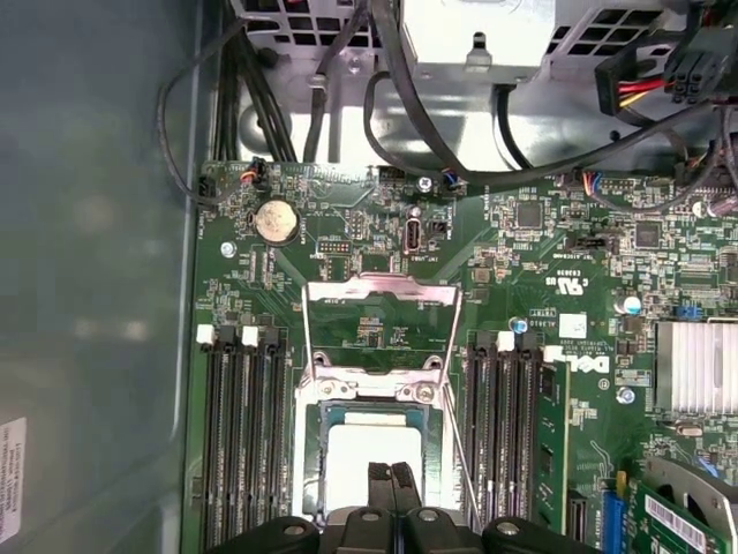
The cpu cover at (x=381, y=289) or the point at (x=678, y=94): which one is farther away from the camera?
cpu cover at (x=381, y=289)

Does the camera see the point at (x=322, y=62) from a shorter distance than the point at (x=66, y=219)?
no

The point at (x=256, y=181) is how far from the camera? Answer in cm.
21.2

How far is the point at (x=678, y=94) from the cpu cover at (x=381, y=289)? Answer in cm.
13.5

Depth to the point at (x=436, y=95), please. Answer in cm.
24.0

